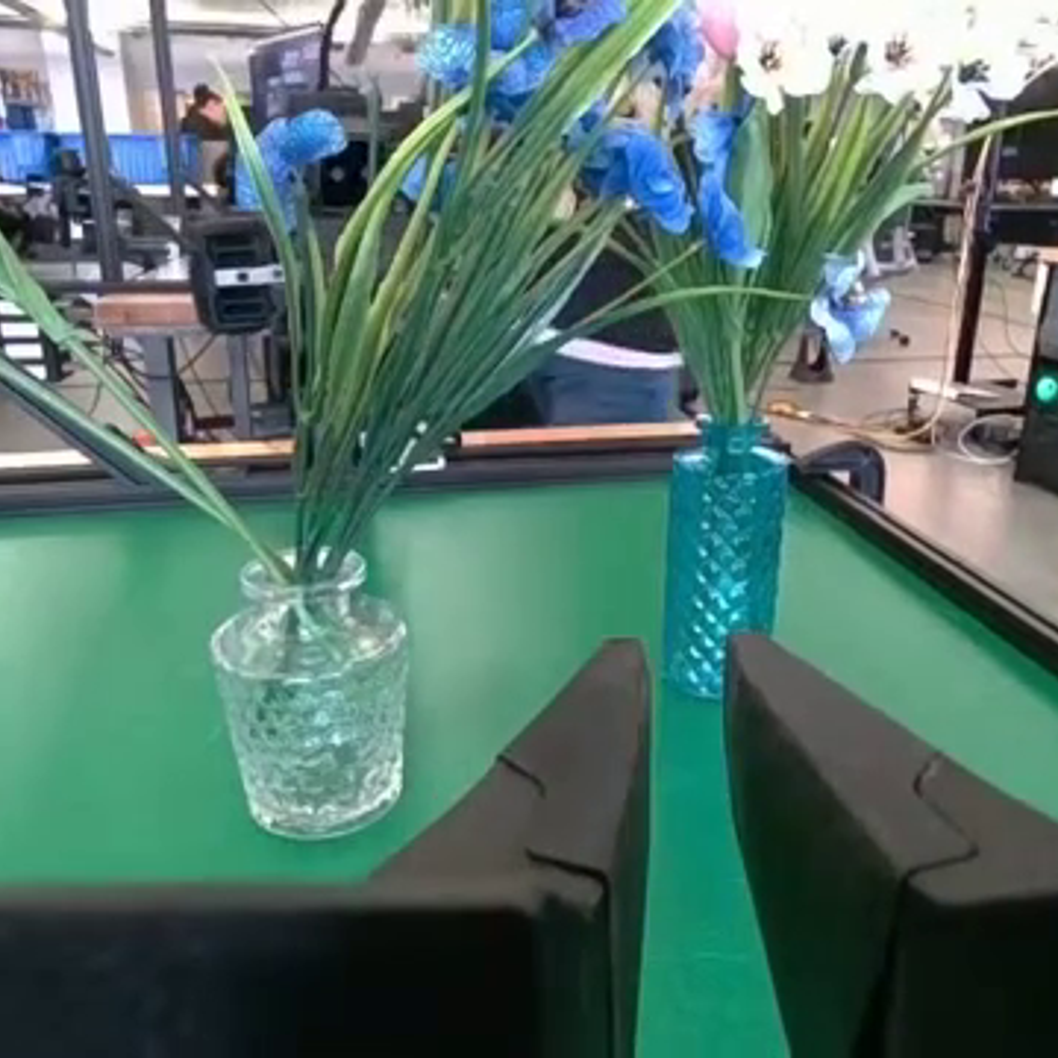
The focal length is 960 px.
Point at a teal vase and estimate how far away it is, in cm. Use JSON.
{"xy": [724, 559], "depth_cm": 42.8}
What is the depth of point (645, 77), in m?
0.294
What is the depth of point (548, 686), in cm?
46.7
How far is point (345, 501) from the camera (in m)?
0.315
